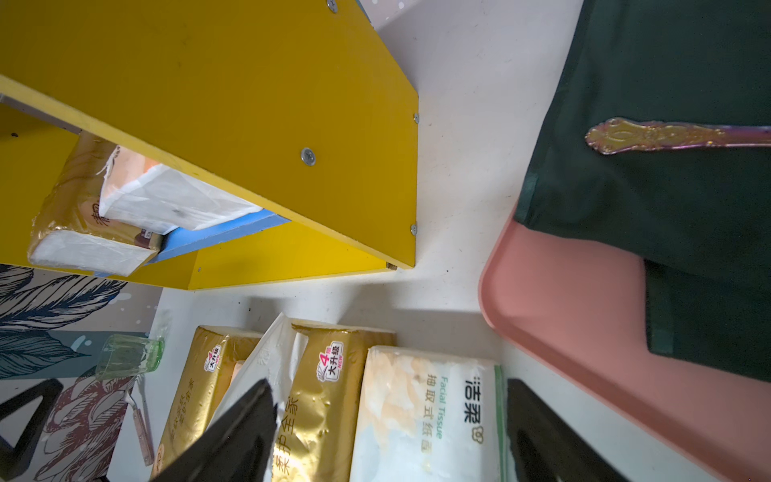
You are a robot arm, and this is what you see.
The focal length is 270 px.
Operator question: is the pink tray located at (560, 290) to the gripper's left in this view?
No
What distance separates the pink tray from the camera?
18.5 centimetres
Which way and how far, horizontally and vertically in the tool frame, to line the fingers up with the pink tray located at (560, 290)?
Right 11.8 centimetres, then down 2.4 centimetres
